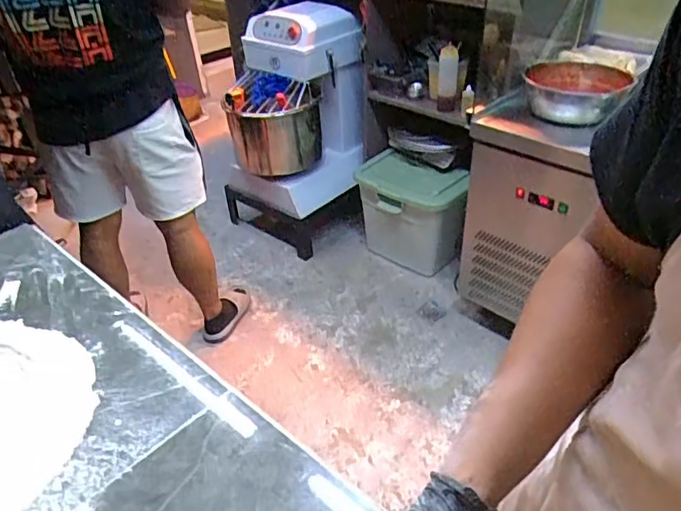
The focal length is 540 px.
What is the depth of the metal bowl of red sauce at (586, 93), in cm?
157.5
